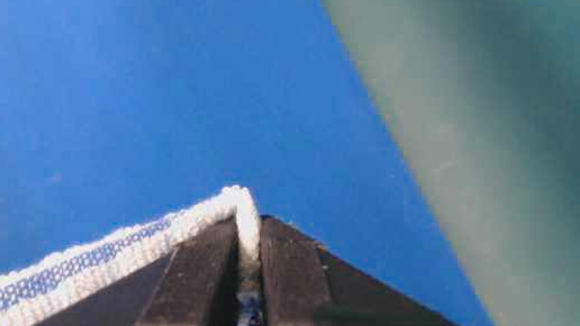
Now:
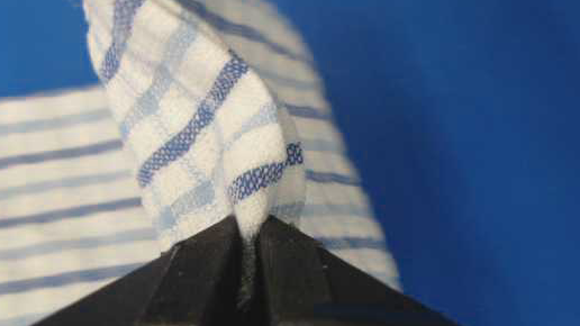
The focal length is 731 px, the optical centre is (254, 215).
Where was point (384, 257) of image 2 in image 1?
out of view
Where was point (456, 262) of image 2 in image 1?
out of view
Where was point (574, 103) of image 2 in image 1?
hidden
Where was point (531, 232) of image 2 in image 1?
out of view
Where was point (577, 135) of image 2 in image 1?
hidden
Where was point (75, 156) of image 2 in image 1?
out of view
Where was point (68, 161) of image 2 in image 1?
out of view
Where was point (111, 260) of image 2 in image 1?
out of view
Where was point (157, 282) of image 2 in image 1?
on the gripper
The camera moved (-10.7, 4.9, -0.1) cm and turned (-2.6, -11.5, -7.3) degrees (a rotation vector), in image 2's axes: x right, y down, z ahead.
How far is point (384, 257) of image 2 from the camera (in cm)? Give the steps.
Match in image 1: out of view, so can't triangulate
Depth ≈ 28.8 cm
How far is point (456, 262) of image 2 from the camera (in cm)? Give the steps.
Match in image 1: out of view, so can't triangulate
Depth ≈ 29.0 cm
